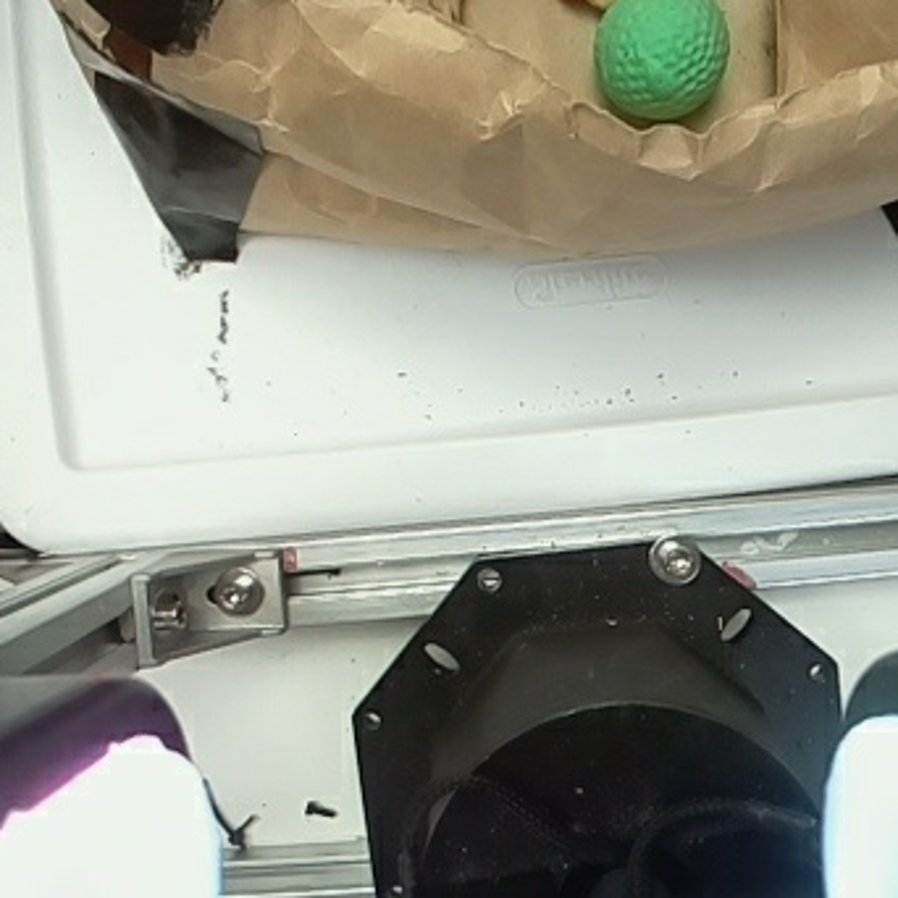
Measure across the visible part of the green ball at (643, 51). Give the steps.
Real size: about 4.0 cm
Edges: (594, 51), (728, 51)
Size in pixels = 728 - 594 = 134 px
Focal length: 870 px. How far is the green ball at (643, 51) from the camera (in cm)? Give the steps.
Distance = focal length * real size / size in pixels = 870 * 4.0 / 134 = 26.0 cm
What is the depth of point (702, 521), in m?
0.281
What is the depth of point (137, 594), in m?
0.265
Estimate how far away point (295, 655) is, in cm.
29.5
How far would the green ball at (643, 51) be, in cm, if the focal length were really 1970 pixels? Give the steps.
Distance = focal length * real size / size in pixels = 1970 * 4.0 / 134 = 58.8 cm
